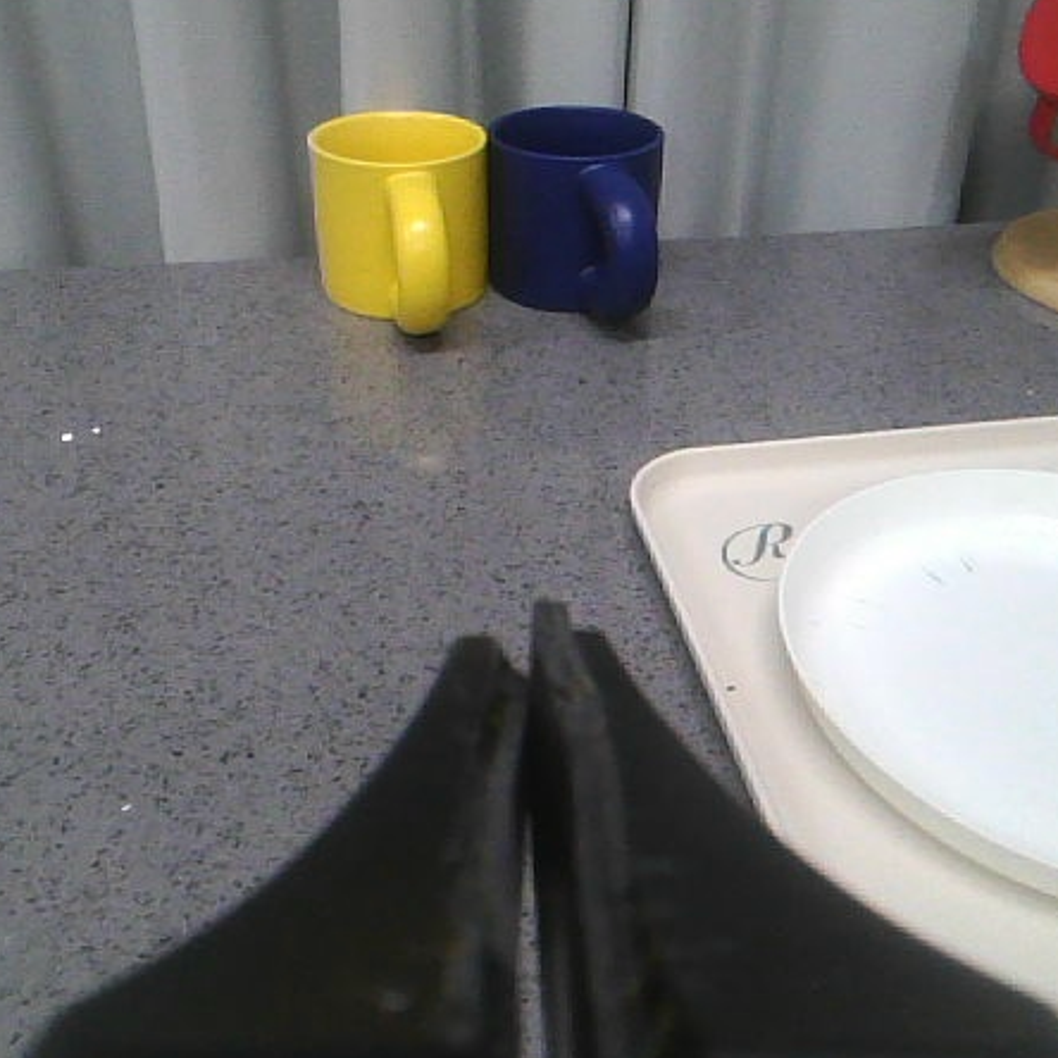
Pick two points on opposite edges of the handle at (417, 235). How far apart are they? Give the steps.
Real size ≈ 7.3 cm
Opposite edges: (414, 172), (424, 331)
Size in pixels = sqrt((424 - 414)^2 + (331 - 172)^2) = 159 px
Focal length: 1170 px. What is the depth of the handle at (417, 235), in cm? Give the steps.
Depth = focal length * real size / size in pixels = 1170 * 7.3 / 159 = 53.7 cm
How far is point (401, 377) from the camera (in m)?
0.53
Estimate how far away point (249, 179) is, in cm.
63.2
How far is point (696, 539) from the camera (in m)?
0.42
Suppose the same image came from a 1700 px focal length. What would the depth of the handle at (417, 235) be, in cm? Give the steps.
Depth = focal length * real size / size in pixels = 1700 * 7.3 / 159 = 78.1 cm
